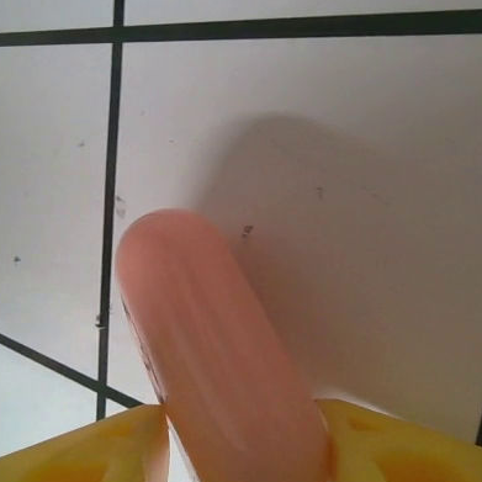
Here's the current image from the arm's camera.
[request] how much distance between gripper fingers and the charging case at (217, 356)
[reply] 1.8 centimetres
